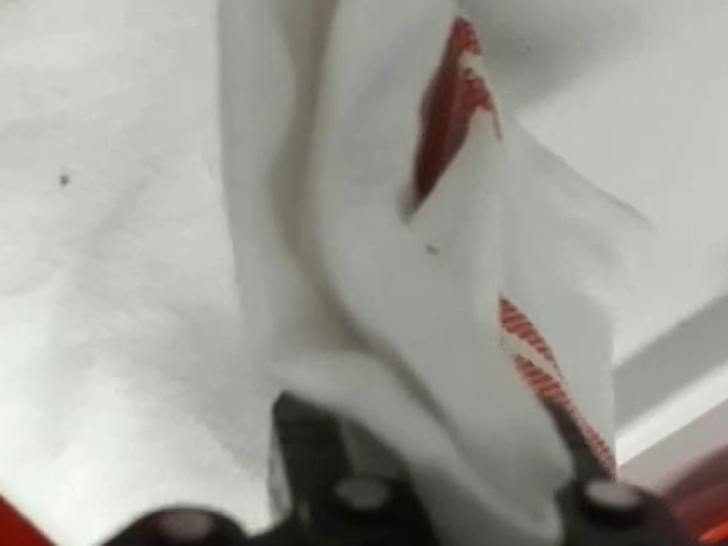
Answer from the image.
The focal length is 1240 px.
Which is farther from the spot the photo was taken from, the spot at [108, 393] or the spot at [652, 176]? the spot at [652, 176]
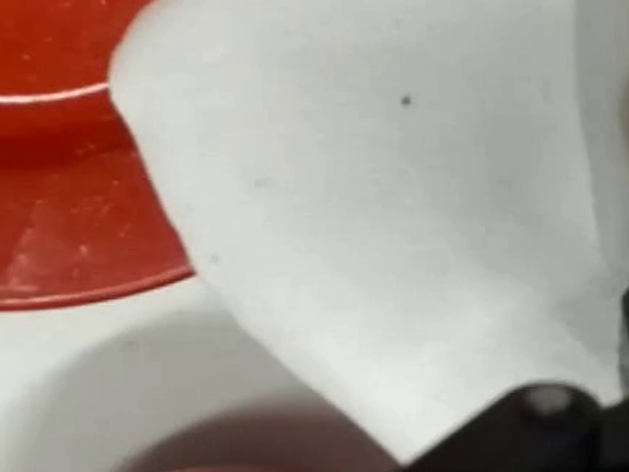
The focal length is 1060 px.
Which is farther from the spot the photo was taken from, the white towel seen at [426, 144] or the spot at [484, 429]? the white towel seen at [426, 144]
